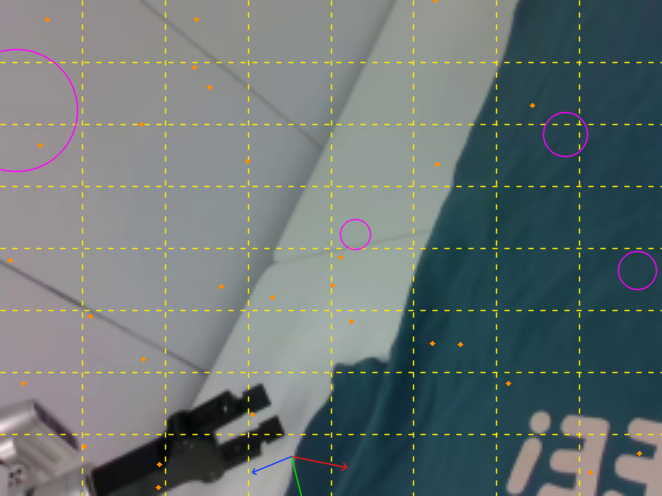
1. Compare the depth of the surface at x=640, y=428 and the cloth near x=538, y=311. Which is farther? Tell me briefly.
That's the cloth near x=538, y=311.
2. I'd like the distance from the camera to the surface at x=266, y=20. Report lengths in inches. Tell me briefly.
Roughly 37.9 inches.
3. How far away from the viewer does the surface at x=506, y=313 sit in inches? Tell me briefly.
It's 17.5 inches away.
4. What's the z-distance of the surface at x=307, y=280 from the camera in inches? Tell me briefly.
29.7 inches or so.
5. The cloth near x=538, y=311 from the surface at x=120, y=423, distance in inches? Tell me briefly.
Just about 25.4 inches.
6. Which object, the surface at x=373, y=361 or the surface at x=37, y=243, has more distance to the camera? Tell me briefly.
The farther one is the surface at x=37, y=243.
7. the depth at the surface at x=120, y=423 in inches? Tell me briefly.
That's 34.0 inches.
